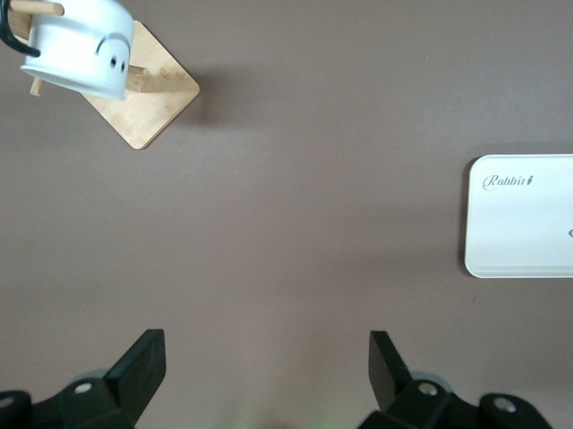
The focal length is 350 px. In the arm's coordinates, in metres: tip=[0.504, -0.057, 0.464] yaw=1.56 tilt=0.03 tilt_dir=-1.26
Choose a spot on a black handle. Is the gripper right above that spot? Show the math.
Black handle: pixel (29, 51)
Going straight down, the gripper lands at: (291, 227)
Gap right in the image ≈ -0.223 m
Gap up in the image ≈ 0.203 m
Image right, in the arm's axes = (cos(yaw), sin(yaw)) = (cos(1.56), sin(1.56)) = (0.011, 1.000)
Image up, in the arm's axes = (-sin(yaw), cos(yaw)) = (-1.000, 0.011)
Move = gap right × image right + gap up × image up = -0.223 × (0.011, 1.000) + 0.203 × (-1.000, 0.011) = (-0.205, -0.221) m
Goal = tip + move = (0.504, -0.057) + (-0.205, -0.221) = (0.299, -0.278) m
Length of the move = √((-0.205)² + (-0.221)²) = 0.301 m
Lined up (within 0.02 m)? 0.301 ≥ 0.02, so no
